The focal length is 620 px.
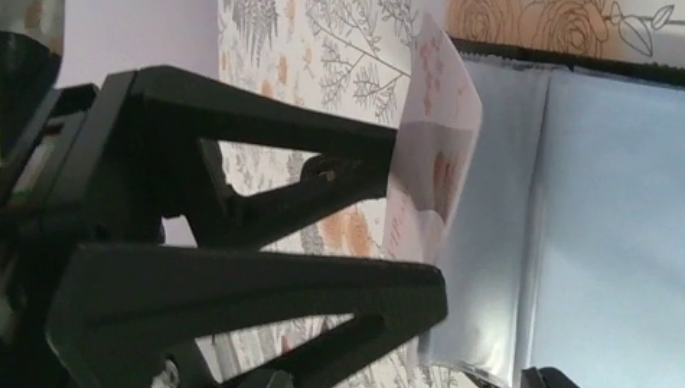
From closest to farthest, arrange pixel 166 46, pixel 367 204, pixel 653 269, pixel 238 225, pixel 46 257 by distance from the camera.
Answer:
pixel 653 269 → pixel 46 257 → pixel 238 225 → pixel 367 204 → pixel 166 46

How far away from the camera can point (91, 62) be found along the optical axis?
645 mm

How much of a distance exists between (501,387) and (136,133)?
0.129 m

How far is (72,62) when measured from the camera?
2.100 ft

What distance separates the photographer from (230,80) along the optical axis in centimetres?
58.2

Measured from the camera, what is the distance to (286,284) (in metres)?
0.128

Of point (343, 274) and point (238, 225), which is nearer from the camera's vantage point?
point (343, 274)

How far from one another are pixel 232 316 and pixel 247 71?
0.413 metres

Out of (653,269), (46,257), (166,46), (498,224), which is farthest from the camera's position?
(166,46)

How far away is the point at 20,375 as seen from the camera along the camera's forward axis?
12.8 centimetres

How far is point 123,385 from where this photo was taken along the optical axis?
0.403 feet

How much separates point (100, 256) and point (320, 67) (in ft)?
0.741

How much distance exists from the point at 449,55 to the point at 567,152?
3.6cm

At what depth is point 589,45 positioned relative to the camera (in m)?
0.141

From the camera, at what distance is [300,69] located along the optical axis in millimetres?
367

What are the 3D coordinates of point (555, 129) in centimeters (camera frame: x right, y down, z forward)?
(5.2, -1.6, 14.5)

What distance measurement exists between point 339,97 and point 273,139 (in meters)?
0.135

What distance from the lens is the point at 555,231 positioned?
0.148 metres

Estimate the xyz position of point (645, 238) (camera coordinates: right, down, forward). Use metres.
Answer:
(0.061, 0.009, 0.119)

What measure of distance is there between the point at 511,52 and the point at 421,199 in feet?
0.163

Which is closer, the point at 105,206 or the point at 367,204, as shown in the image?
the point at 105,206

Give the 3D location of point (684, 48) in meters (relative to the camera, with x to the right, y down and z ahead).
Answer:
(0.068, -0.029, 0.116)

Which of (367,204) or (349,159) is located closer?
(349,159)
